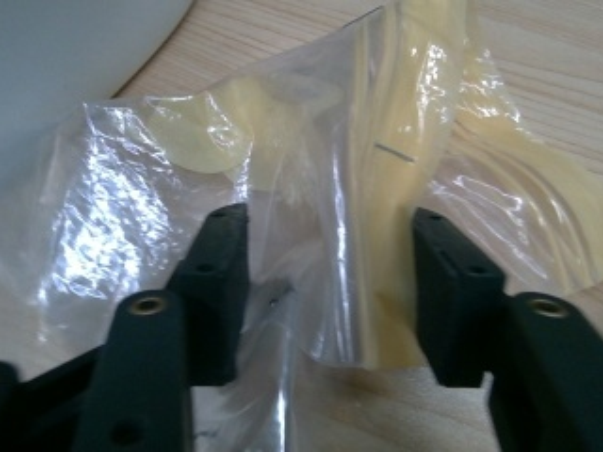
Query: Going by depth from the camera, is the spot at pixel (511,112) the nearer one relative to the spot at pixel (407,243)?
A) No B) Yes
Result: A
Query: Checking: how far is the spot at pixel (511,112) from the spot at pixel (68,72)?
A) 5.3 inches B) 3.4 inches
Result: A
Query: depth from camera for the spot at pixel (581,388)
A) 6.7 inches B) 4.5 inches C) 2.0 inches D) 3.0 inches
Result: C
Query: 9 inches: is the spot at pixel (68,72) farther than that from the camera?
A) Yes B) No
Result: B
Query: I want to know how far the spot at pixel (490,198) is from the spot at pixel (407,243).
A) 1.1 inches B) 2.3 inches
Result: A
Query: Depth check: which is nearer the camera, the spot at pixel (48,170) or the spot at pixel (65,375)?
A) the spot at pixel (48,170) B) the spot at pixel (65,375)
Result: B
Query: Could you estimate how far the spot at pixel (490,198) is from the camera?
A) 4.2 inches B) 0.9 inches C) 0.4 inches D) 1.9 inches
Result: A
